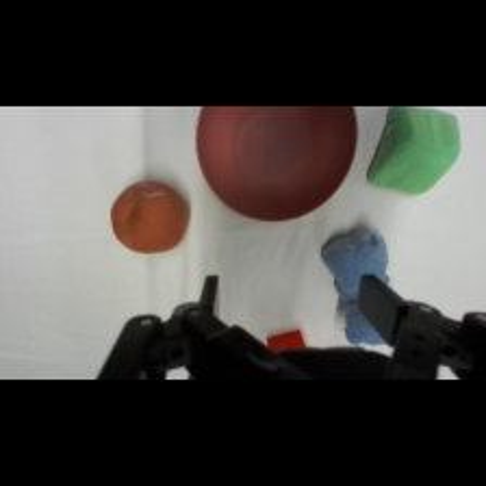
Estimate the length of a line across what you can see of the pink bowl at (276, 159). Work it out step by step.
Actual size ≈ 17.0 cm
Edges: (200, 163), (350, 163)
Size in pixels = 350 - 200 = 150 px
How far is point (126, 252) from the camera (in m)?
0.387
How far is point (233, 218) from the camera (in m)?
0.370
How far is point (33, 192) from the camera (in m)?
0.365
